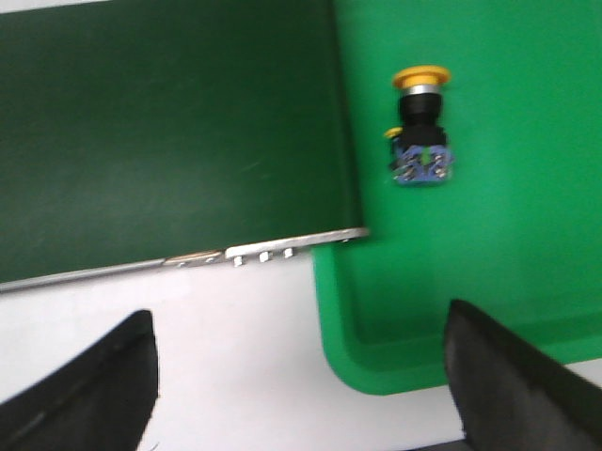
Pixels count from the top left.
Query: As seen in the photo, which lies farther from the camera: the spot at (200, 103) or the spot at (209, 390)?
(A) the spot at (209, 390)
(B) the spot at (200, 103)
Result: A
Query: Which is at less depth: the spot at (523, 354) or the spot at (248, 315)?
(A) the spot at (523, 354)
(B) the spot at (248, 315)
Result: A
Query: What distance is the spot at (276, 349) from the camera at?
(A) 7 cm
(B) 14 cm
(C) 32 cm
(D) 69 cm
Result: C
Query: Relative to the camera, is the spot at (387, 421) nearer than the spot at (68, 171)?
(A) Yes
(B) No
Result: B
Query: Compute the norm of the vector from the spot at (523, 354) to the spot at (209, 390).
(A) 49 cm
(B) 26 cm
(C) 14 cm
Result: B
Query: How long would a straight line from the spot at (200, 103) to the spot at (68, 171) be?
(A) 5 cm
(B) 8 cm
(C) 3 cm
Result: B
Query: Tell me how far it is between the spot at (387, 421) and the spot at (248, 315).
(A) 38 cm
(B) 25 cm
(C) 17 cm
(D) 12 cm
Result: D
